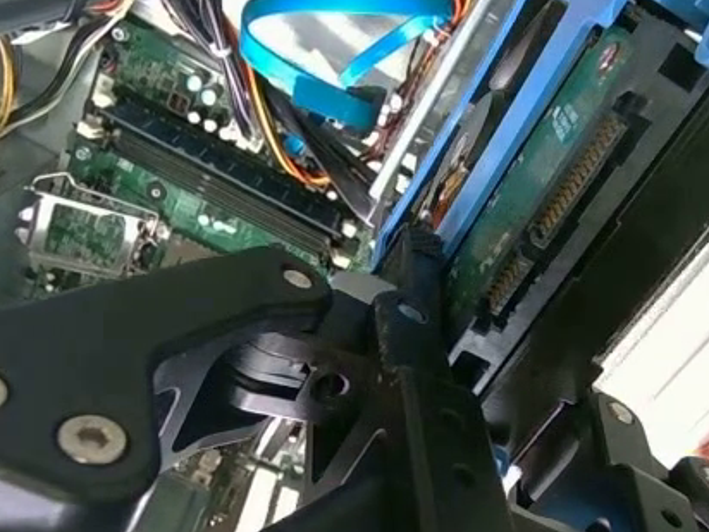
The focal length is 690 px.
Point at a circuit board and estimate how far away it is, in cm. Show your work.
Position in the image: (573, 166)
Edge pixels: (451, 327), (632, 47)
Apparent span = sqrt((632 - 451)^2 + (327 - 47)^2) = 333 px
Physical span: about 5.8 cm
Depth = focal length * physical span / apparent span = 690 * 5.8 / 333 = 12.0 cm
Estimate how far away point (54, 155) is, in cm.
38.9
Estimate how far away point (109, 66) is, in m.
0.352
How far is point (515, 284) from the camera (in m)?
0.125
